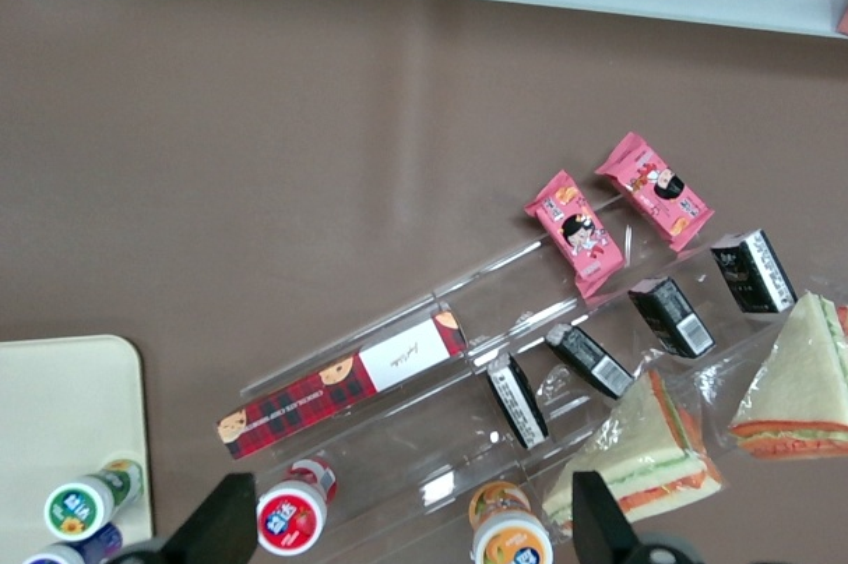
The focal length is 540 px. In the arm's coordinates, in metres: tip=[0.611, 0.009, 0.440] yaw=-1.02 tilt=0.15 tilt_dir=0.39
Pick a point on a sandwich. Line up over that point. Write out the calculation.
Sandwich: at (815, 402)
Where the gripper would land: (436, 356)
Offset right in the image ≈ 0.274 m
Offset up in the image ≈ -0.028 m
Image right, in the arm's axes = (cos(yaw), sin(yaw)) = (cos(-1.02), sin(-1.02)) = (0.523, -0.852)
Image up, in the arm's axes = (-sin(yaw), cos(yaw)) = (0.852, 0.523)
Move = offset right * image right + offset up * image up = 0.274 * (0.523, -0.852) + (-0.028) * (0.852, 0.523) = (0.119, -0.248) m
Target = tip + move = (0.611, 0.009) + (0.119, -0.248) = (0.730, -0.239) m
Distance to move = sqrt(0.119^2 + (-0.248)^2) = 0.275 m
Lined up before the move (within 0.02 m)? 0.275 >= 0.02, so no
